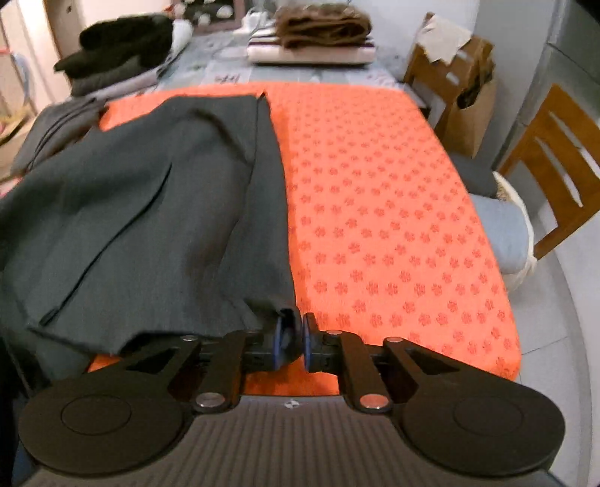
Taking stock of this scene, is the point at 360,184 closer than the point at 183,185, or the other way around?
the point at 183,185

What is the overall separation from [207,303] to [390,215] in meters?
0.200

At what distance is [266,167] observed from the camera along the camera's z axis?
29.3 centimetres

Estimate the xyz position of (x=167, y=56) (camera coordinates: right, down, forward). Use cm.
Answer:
(-30.5, -48.2, 51.5)

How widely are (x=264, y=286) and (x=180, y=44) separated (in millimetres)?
780

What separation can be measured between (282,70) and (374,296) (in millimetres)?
503

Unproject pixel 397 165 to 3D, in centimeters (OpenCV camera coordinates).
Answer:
(13.2, -11.0, 32.5)

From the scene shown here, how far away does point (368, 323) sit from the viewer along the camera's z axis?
0.221m

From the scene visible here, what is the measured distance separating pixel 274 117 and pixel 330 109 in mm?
90

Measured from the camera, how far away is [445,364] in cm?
6.8

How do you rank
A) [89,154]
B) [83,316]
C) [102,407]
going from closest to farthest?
[102,407] → [83,316] → [89,154]

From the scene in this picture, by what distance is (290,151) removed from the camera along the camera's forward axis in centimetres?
33.8

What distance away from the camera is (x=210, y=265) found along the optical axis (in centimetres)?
21.0

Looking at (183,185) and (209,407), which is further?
(183,185)

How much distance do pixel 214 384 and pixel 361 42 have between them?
24.60 inches

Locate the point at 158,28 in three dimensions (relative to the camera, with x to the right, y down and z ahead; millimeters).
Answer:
(-319, -535, 449)

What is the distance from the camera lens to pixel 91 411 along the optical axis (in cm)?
4.3

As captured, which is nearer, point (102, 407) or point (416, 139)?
point (102, 407)

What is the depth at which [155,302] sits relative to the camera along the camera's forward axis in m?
0.189

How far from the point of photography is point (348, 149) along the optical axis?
340 mm

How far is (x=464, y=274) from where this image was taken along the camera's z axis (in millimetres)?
242

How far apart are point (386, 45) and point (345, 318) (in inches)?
52.00

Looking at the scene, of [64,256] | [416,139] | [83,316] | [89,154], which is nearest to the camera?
[83,316]
